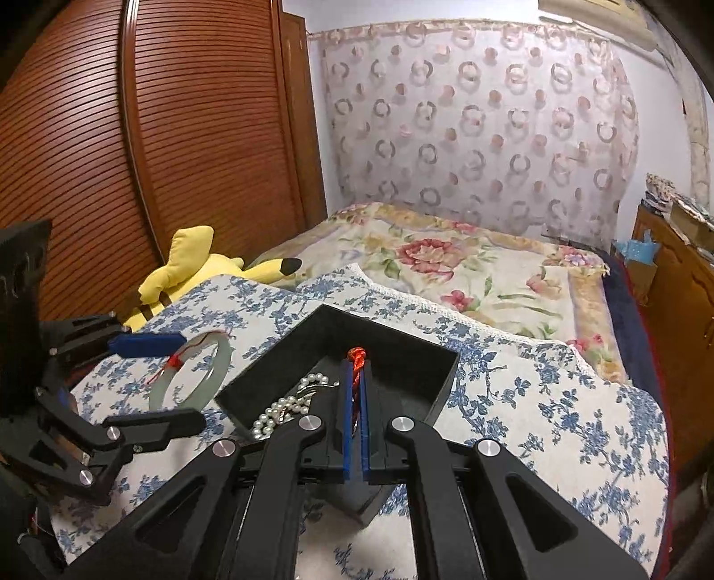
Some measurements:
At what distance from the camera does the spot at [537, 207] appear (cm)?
Estimated at 149.4 centimeters.
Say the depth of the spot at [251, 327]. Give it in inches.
It's about 12.5 inches away.
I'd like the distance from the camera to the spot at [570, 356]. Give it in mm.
Around 449 millimeters.
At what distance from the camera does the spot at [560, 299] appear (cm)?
Roughly 71.3 centimeters.
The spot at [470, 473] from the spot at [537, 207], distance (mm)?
That's roughly 1991 millimeters.
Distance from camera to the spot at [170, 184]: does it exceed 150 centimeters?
No.
